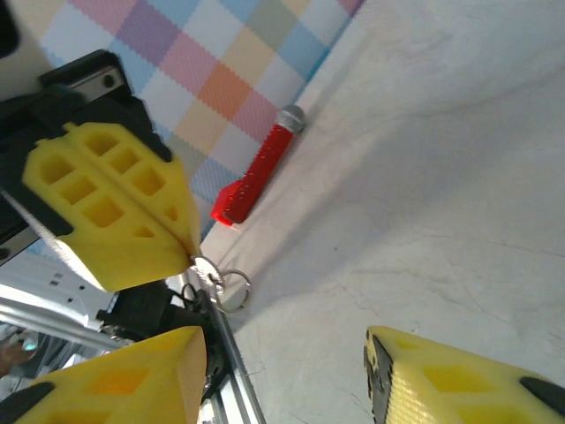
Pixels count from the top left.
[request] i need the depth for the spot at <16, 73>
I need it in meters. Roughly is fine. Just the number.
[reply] 0.13
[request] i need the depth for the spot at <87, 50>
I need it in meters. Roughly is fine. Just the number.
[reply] 0.62
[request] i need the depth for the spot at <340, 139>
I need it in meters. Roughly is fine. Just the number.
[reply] 0.50
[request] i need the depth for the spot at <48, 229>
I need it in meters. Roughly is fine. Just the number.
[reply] 0.11
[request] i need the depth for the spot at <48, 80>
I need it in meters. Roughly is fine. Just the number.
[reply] 0.14
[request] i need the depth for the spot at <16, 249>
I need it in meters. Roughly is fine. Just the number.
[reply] 0.16
